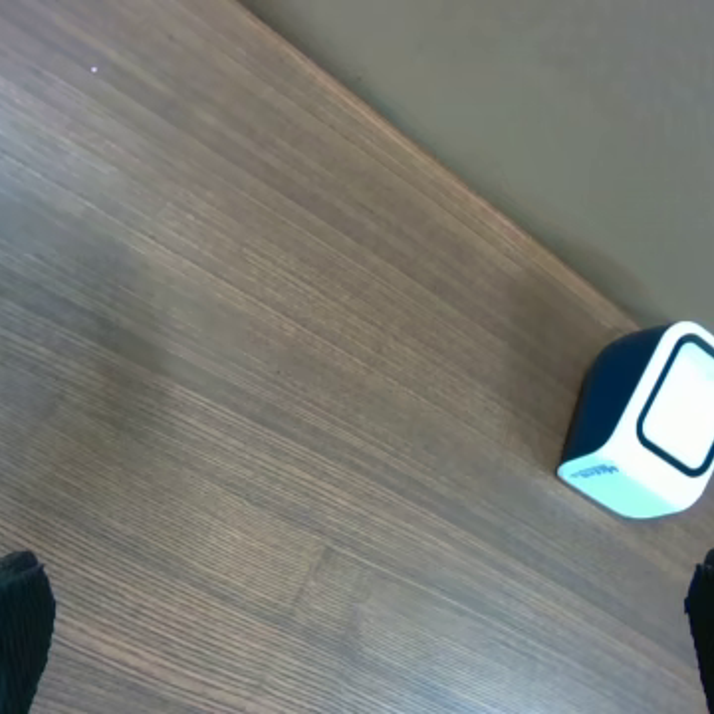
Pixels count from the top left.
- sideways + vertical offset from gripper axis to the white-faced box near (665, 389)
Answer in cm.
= right 19.4, down 13.4
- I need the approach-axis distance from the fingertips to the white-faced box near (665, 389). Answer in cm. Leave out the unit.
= 30.3
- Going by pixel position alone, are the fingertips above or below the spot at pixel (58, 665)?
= above
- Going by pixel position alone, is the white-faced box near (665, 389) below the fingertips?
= no
